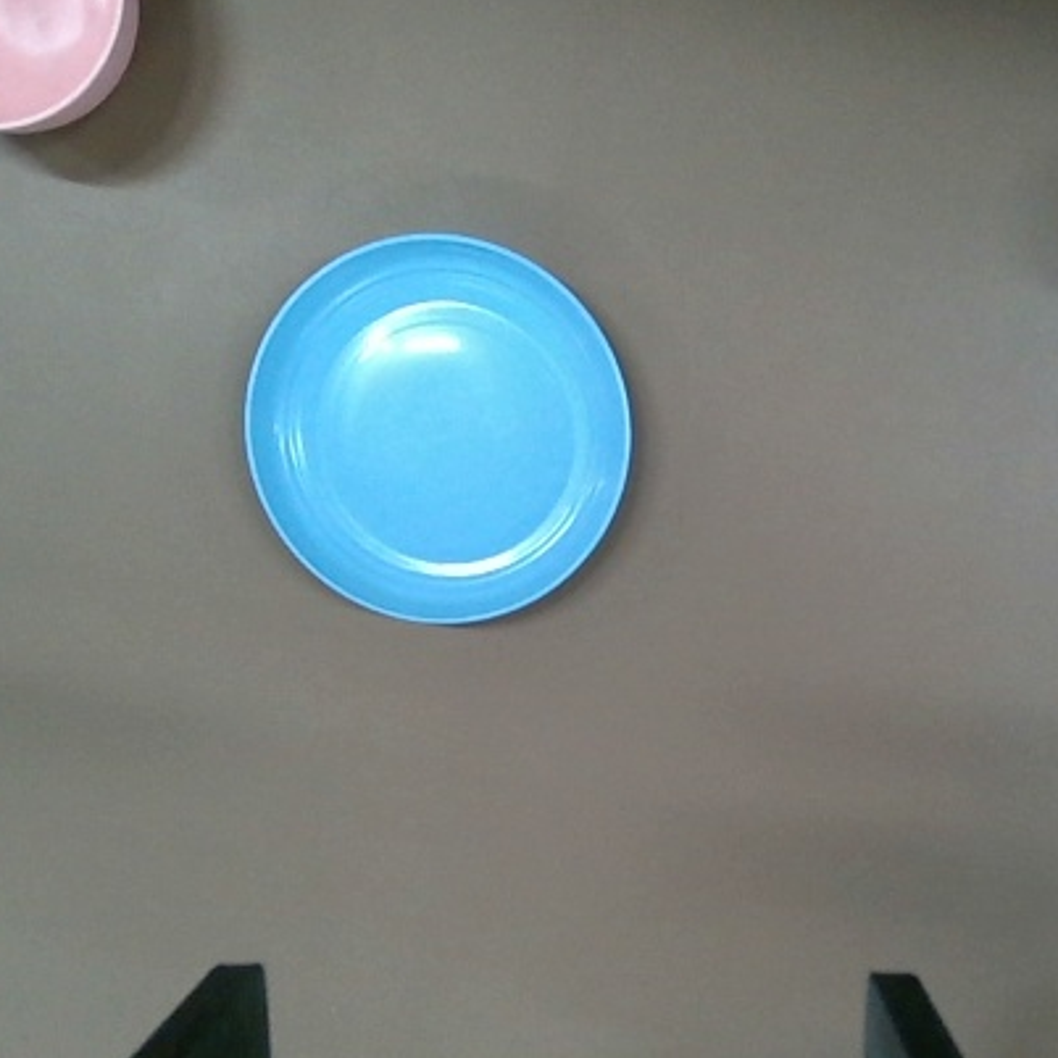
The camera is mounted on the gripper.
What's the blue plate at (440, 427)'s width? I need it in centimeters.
20.3 cm

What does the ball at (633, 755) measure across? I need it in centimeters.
not visible

